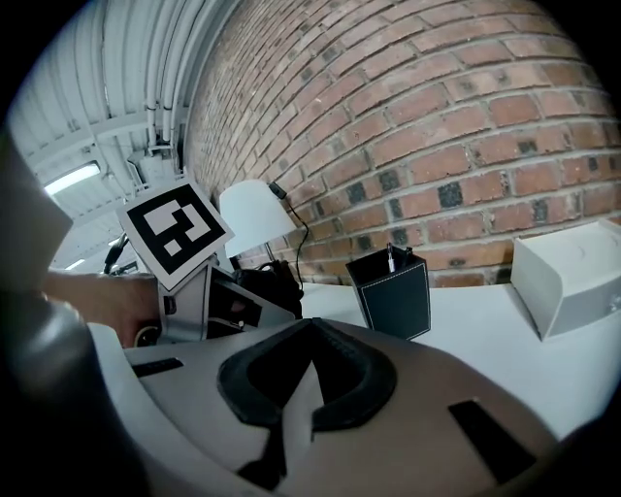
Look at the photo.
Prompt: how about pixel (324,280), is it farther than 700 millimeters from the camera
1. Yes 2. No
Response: 2

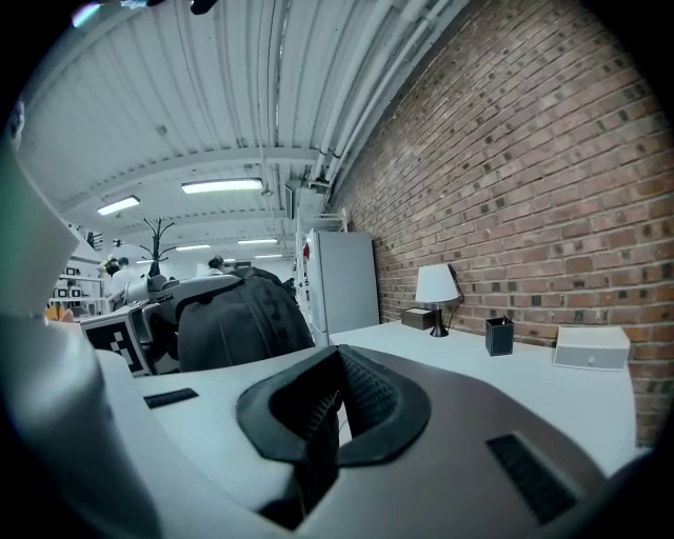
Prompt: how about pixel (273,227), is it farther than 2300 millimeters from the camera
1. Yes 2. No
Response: 1

